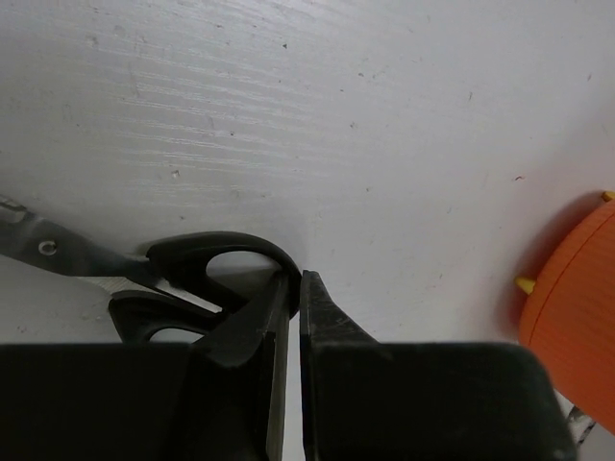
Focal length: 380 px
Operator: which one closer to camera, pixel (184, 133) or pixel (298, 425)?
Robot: pixel (184, 133)
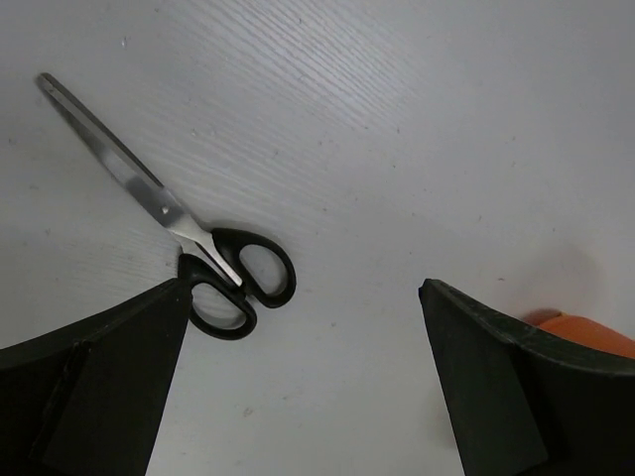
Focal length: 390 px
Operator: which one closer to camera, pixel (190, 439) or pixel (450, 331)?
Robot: pixel (450, 331)
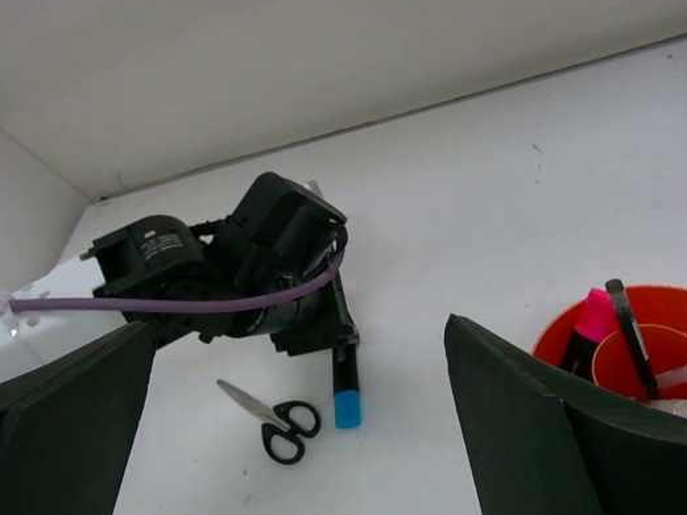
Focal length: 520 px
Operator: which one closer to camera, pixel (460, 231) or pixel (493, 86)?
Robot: pixel (460, 231)
